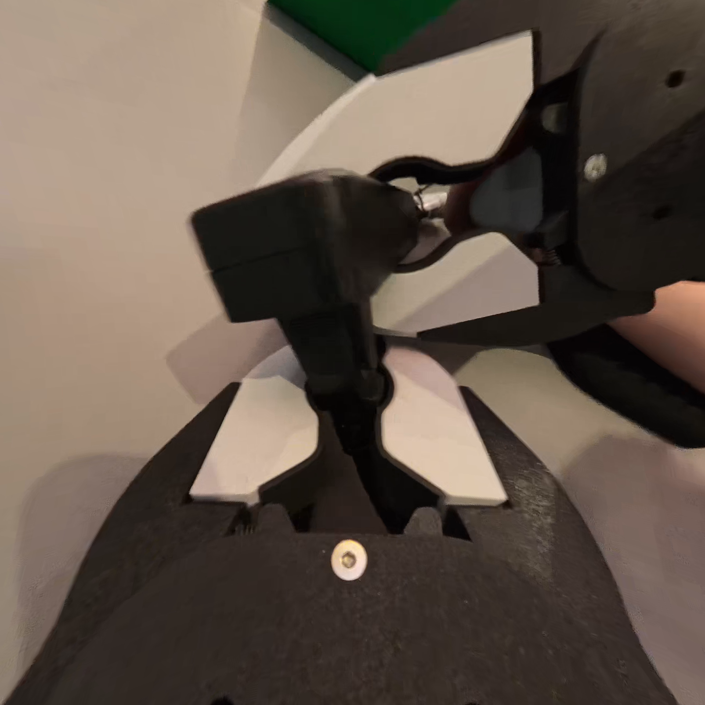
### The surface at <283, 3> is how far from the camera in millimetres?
Estimated at 224 mm.

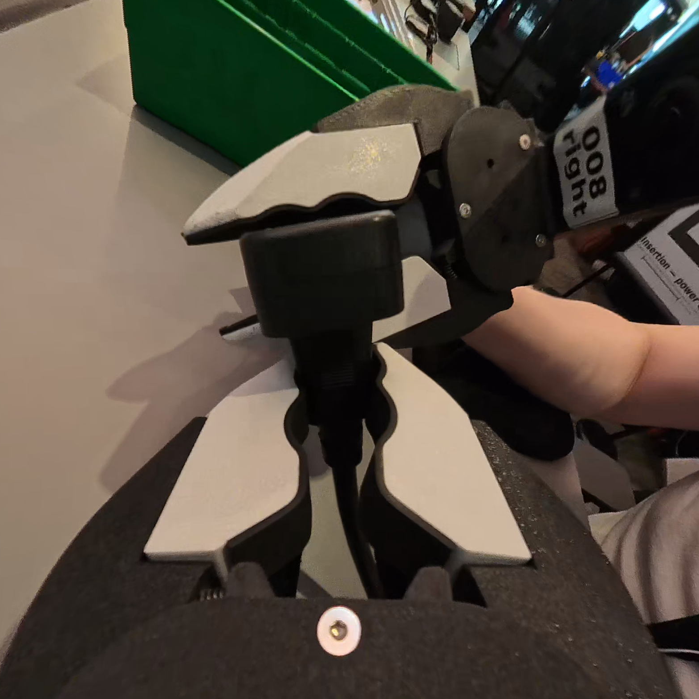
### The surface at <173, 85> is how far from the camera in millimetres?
Estimated at 298 mm.

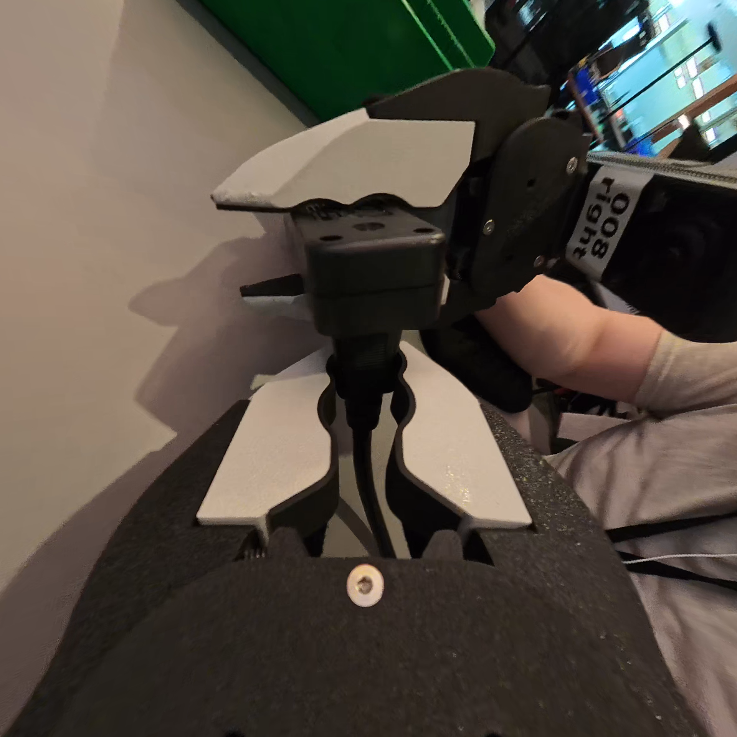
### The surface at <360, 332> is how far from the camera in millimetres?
Estimated at 89 mm.

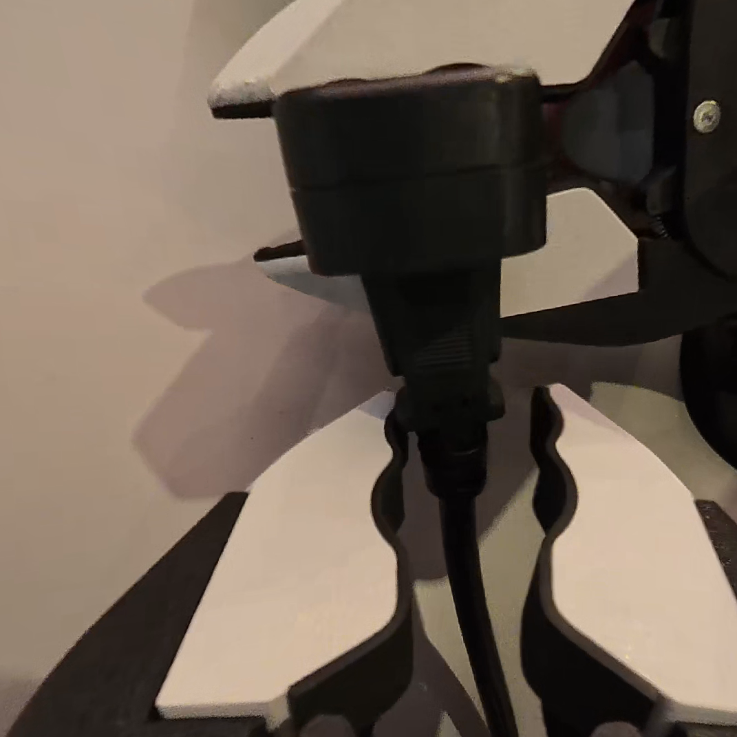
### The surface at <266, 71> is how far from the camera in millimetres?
Estimated at 125 mm.

